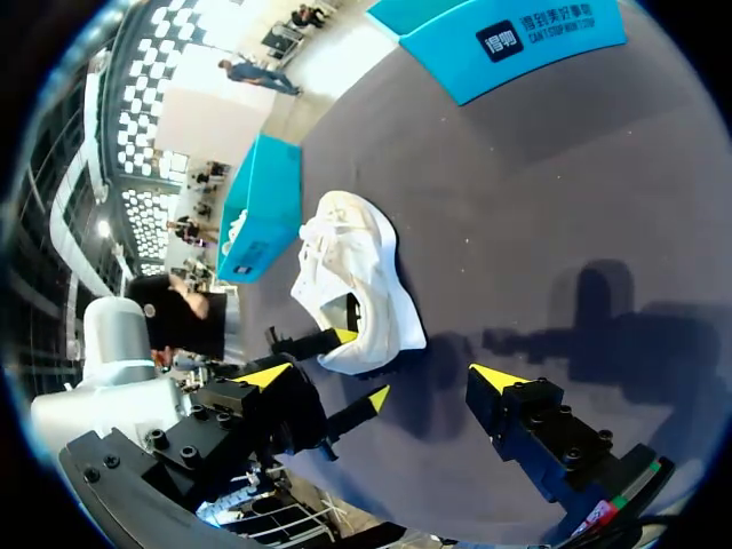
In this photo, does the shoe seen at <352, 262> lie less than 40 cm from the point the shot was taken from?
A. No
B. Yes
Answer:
B
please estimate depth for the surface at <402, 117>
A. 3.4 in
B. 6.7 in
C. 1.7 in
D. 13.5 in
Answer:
D
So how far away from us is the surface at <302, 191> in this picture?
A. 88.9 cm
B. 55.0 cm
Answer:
B
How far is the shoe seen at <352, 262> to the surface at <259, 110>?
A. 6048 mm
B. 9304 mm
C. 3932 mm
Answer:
A
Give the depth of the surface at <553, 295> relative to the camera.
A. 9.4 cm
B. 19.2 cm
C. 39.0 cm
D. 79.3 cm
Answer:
B
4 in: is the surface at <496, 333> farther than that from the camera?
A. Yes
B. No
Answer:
A
